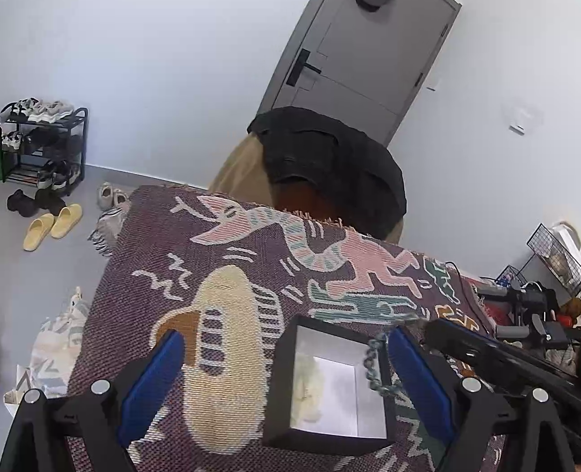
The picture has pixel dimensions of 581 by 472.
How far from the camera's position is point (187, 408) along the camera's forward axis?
0.192 metres

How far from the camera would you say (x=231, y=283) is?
0.334 meters

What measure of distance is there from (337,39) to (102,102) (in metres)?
1.434

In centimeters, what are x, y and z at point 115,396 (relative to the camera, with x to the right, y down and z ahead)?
(-5.5, 5.0, 6.3)

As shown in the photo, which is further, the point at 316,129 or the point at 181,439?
the point at 316,129

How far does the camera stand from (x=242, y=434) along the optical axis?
0.193m

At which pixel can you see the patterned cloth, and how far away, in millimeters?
(216, 259), 357 millimeters

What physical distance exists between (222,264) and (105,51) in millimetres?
1628

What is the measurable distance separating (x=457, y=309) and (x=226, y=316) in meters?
0.511

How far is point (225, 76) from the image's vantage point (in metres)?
1.357

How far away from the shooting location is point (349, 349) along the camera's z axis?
0.275 metres

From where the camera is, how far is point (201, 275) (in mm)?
323

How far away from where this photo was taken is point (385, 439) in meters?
0.174

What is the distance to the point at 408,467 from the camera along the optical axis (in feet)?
0.671

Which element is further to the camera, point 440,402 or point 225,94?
point 225,94

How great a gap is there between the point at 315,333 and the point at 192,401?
0.137m

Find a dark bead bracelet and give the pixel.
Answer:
(370,361)

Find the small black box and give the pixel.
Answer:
[328,389]

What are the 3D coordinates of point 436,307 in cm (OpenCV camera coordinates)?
(29.8, 14.2, 49.4)

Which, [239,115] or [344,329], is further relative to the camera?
[239,115]
